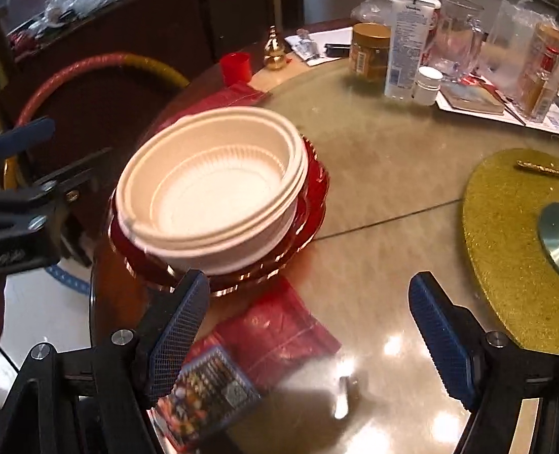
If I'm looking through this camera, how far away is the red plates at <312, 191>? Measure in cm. About 25.6 cm.
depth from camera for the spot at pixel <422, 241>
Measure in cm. I'd say 30.8 cm.
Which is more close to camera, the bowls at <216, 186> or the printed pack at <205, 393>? It looks like the printed pack is nearer.
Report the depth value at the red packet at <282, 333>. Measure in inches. Its depth is about 9.7 in.
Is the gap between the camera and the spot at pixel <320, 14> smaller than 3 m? yep
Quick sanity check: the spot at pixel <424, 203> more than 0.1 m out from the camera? yep
